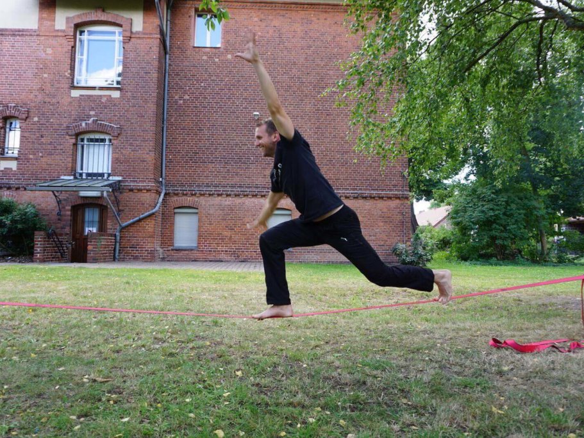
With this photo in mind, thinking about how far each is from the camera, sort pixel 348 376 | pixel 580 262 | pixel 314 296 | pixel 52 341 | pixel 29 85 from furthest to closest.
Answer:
1. pixel 580 262
2. pixel 29 85
3. pixel 314 296
4. pixel 52 341
5. pixel 348 376

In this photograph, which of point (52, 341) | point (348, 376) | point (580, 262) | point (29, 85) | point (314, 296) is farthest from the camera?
point (580, 262)

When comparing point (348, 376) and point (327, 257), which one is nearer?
point (348, 376)

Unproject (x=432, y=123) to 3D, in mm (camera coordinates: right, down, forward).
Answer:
(2841, -1933, 8572)

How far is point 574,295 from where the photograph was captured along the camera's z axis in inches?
343

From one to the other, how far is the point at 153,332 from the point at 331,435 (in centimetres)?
300

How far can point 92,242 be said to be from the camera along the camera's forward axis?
14609 mm

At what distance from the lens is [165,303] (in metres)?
6.73

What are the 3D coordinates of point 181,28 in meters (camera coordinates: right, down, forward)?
(-4.54, -7.84, 17.32)

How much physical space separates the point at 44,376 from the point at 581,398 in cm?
431

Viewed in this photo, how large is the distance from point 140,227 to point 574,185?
864 inches

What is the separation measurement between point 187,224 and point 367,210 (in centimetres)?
734

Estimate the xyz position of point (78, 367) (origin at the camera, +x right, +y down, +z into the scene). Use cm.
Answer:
(-192, 134, 377)

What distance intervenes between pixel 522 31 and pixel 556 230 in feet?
63.1

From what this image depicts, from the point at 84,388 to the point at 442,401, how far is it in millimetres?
2778

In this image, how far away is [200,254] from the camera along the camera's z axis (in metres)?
16.9

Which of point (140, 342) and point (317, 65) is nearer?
point (140, 342)

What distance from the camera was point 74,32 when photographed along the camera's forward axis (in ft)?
53.7

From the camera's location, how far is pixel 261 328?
5332mm

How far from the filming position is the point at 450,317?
20.5 feet

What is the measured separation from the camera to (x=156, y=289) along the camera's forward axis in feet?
26.8

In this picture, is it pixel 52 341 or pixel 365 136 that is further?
pixel 365 136

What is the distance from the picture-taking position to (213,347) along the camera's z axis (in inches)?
177
